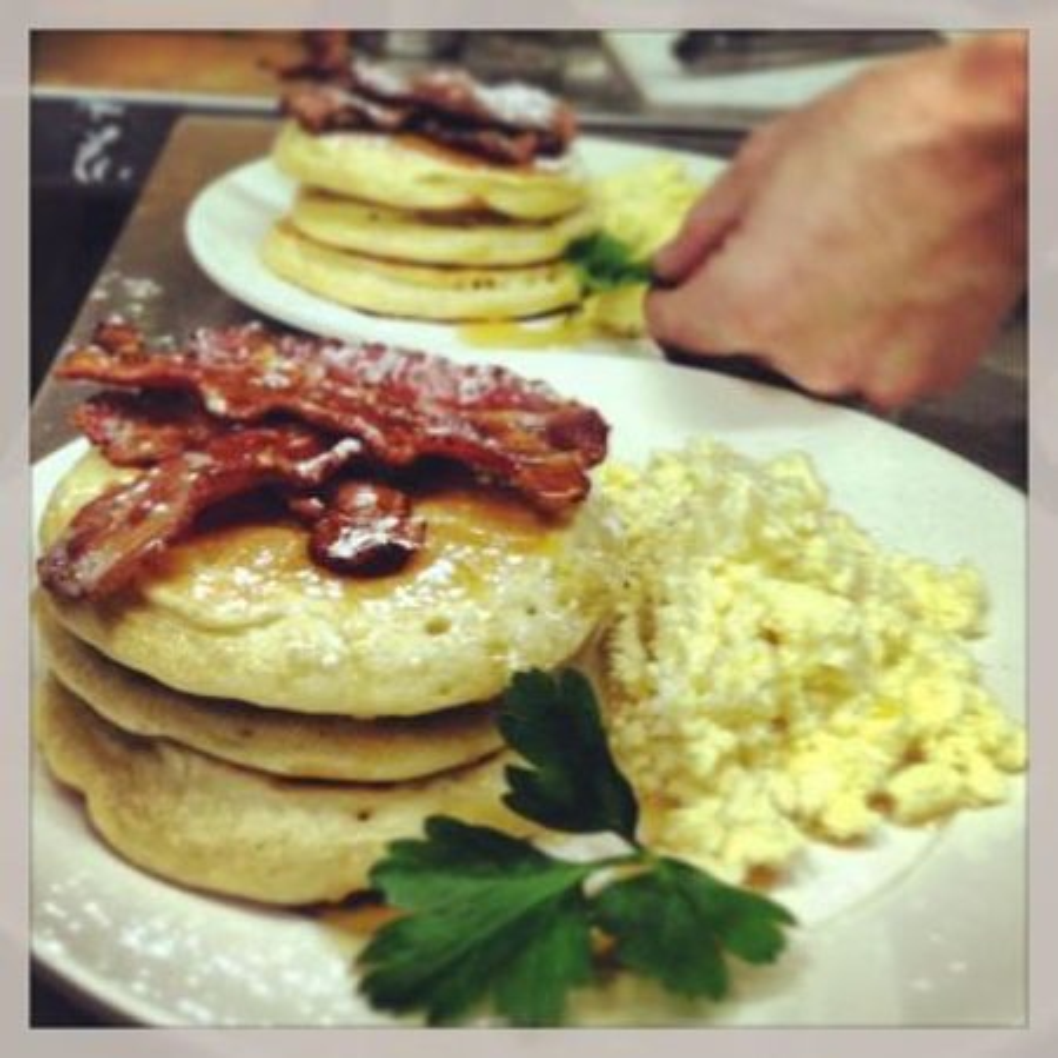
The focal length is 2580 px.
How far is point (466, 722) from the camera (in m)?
0.530
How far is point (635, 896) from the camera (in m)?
0.496
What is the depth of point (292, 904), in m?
0.515
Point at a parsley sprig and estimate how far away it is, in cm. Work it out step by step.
Pixel: (544, 896)
Edges: (393, 906), (779, 906)
Apparent span = 779 - 393 = 386 px
Physical span: about 7.4 cm
Depth = focal length * physical span / apparent span = 2580 * 7.4 / 386 = 49.5 cm
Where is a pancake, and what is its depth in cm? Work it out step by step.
Pixel: (349, 621)
Edges: (57, 612), (607, 603)
Apparent span = sqrt((607 - 57)^2 + (612 - 603)^2) = 550 px
Physical span: about 11.1 cm
Depth = focal length * physical span / apparent span = 2580 * 11.1 / 550 = 52.1 cm
